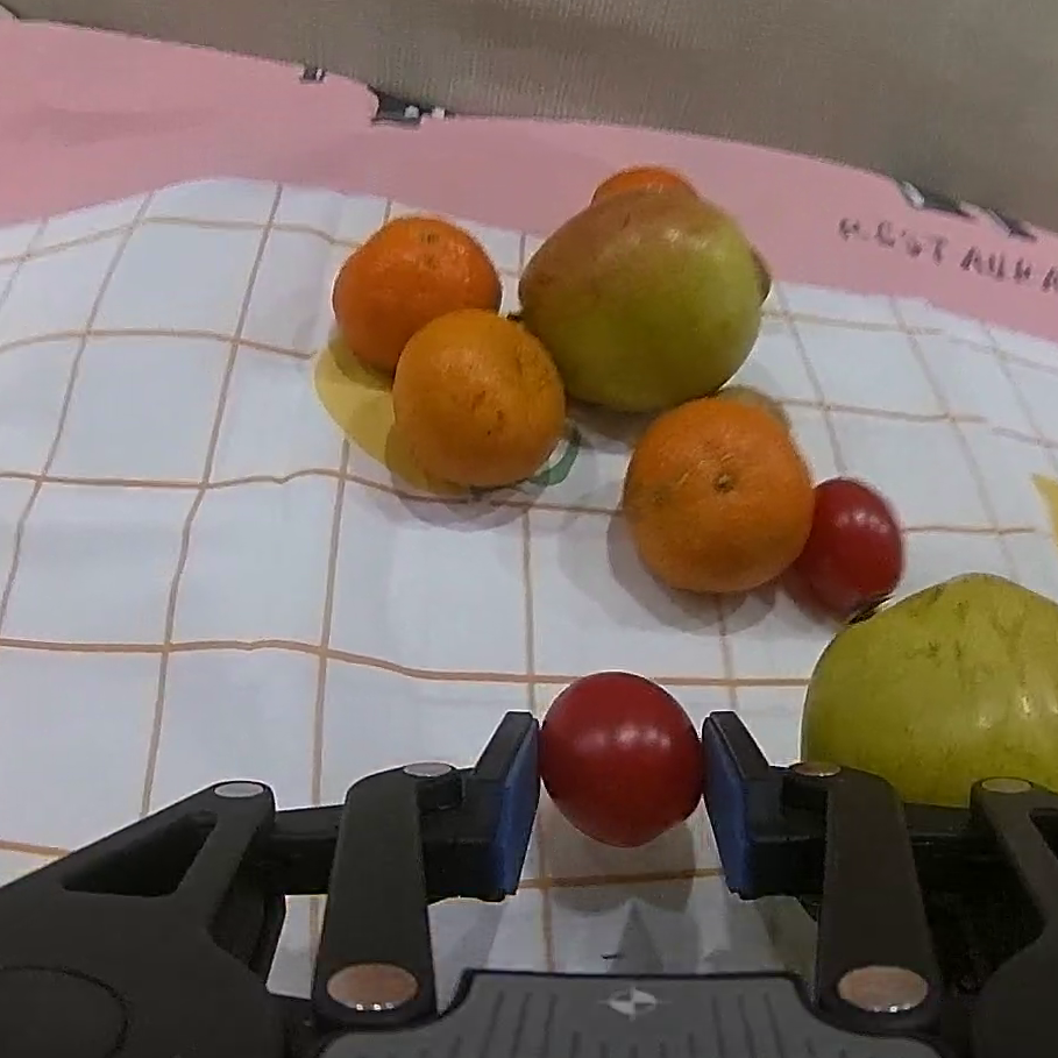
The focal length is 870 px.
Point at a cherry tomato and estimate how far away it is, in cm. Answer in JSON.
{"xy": [623, 759], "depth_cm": 13.6}
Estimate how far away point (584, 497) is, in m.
0.231
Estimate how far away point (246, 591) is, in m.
0.189
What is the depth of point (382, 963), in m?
0.064
